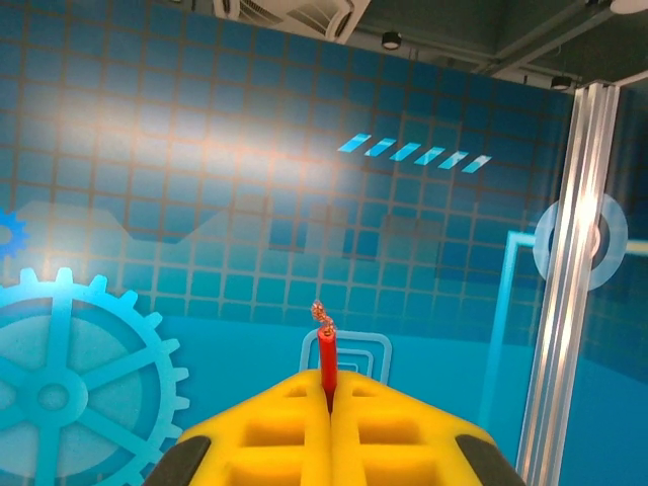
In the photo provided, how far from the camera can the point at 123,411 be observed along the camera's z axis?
451 millimetres

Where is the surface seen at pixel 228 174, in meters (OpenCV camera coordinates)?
(-0.110, -0.082, 0.448)

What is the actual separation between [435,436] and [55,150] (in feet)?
1.59

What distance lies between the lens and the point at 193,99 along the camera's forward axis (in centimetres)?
43.4

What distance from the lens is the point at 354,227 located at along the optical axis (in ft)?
1.57

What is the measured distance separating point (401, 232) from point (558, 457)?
0.36m

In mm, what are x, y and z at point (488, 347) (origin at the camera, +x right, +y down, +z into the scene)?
(215, 133, 520)

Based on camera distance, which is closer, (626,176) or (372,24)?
(626,176)

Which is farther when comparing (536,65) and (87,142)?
(536,65)

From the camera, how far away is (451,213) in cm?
49.7

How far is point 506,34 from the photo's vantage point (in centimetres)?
284.1

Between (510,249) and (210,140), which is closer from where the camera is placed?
(210,140)

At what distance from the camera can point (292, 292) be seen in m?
0.47

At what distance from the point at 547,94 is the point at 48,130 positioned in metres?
0.59

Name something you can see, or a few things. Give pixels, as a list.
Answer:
- red cable (326, 354)

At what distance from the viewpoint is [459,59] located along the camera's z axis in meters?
2.91

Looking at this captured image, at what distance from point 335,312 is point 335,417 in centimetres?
41.7

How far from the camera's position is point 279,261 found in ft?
1.53
